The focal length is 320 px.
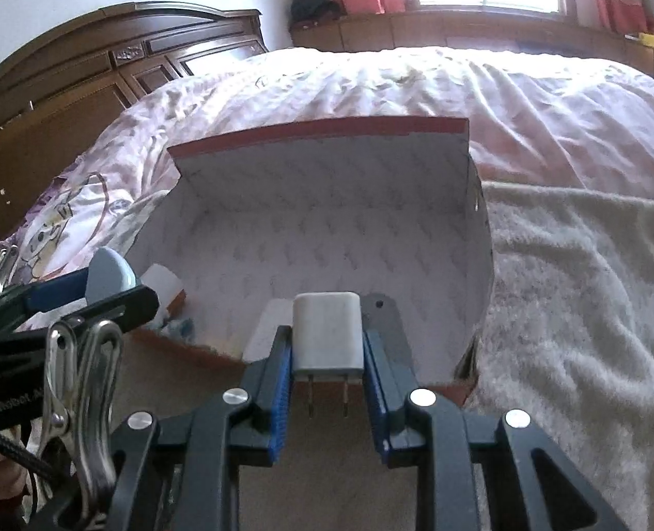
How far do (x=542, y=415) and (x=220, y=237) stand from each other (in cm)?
30.4

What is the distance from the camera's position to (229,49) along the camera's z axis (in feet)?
4.36

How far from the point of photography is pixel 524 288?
18.9 centimetres

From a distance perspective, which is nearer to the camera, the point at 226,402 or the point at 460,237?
the point at 226,402

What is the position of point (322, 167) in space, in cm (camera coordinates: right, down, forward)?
(-0.4, -8.0, 25.0)

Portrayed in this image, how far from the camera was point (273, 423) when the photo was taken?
0.240 ft

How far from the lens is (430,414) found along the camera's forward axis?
7.1 cm

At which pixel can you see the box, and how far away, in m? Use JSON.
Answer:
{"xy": [327, 130], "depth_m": 0.219}

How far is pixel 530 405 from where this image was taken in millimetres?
141

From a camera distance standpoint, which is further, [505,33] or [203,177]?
[505,33]

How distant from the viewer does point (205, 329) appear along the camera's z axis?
9.10 inches

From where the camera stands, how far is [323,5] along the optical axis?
1781 millimetres

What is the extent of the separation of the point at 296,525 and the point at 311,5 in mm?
2690

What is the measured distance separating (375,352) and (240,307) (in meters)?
0.16

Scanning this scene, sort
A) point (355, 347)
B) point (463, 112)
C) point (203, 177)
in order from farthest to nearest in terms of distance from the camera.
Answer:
point (463, 112), point (203, 177), point (355, 347)

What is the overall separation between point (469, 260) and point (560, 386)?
0.356 ft

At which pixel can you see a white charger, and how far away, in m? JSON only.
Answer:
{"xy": [328, 337], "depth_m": 0.106}

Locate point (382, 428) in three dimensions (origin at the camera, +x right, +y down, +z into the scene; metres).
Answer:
(0.014, 0.043, 0.074)

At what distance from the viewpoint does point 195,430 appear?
6.5 cm
